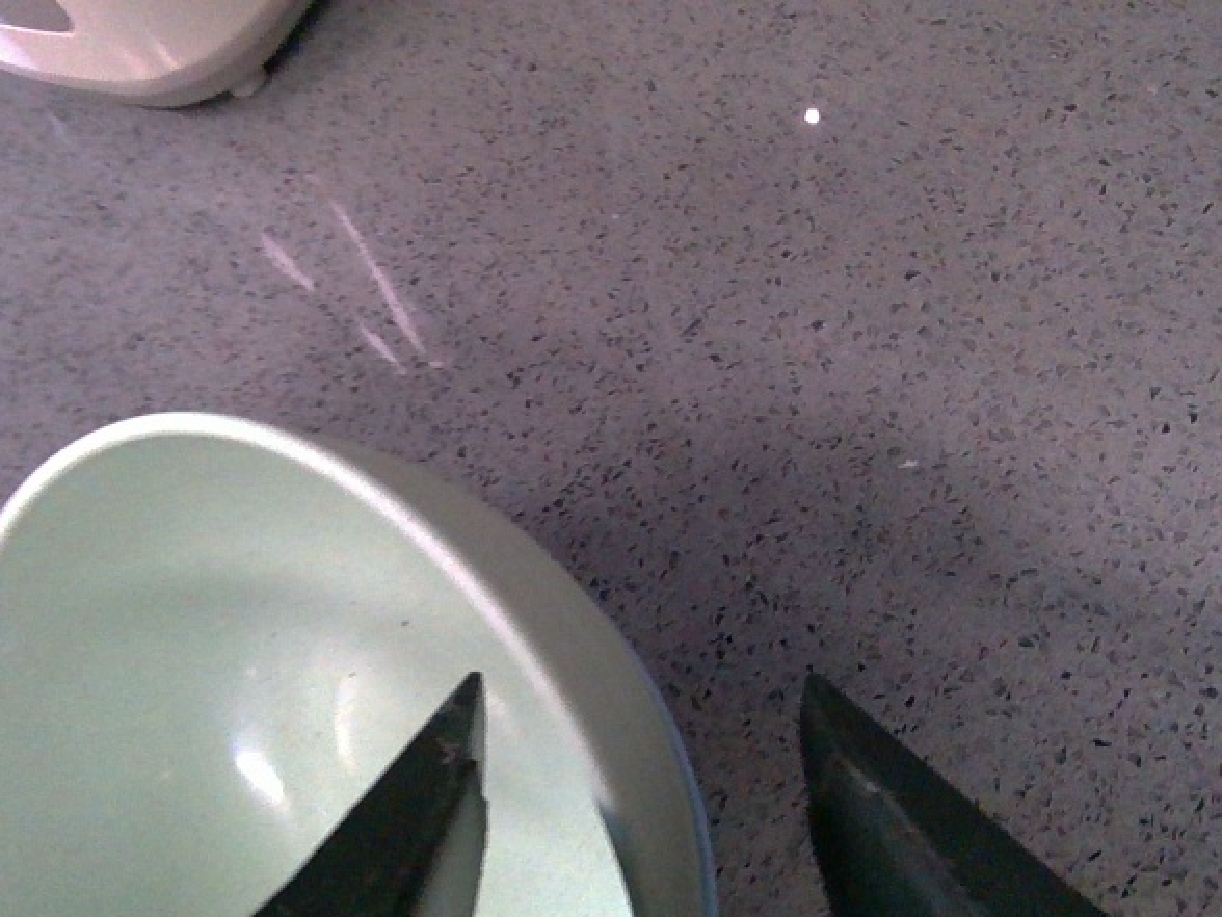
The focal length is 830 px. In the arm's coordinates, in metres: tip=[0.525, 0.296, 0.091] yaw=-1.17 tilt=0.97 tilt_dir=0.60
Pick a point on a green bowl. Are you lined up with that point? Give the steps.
Green bowl: at (217, 612)
Spot straight below the gripper: (705, 774)
Error right in the picture: about -0.089 m
Error up in the picture: about 0.027 m
Picture right, in the arm's axes = (cos(yaw), sin(yaw)) = (cos(-1.17), sin(-1.17)) = (0.390, -0.921)
Picture up, in the arm's axes = (-sin(yaw), cos(yaw)) = (0.921, 0.390)
Move = error right * picture right + error up * picture up = -0.089 * (0.390, -0.921) + 0.027 * (0.921, 0.390) = (-0.010, 0.092) m
Goal = tip + move = (0.525, 0.296) + (-0.010, 0.092) = (0.515, 0.388) m
Distance to move = sqrt((-0.010)^2 + 0.092^2) = 0.093 m
Lined up (within 0.02 m)? 0.093 >= 0.02, so no
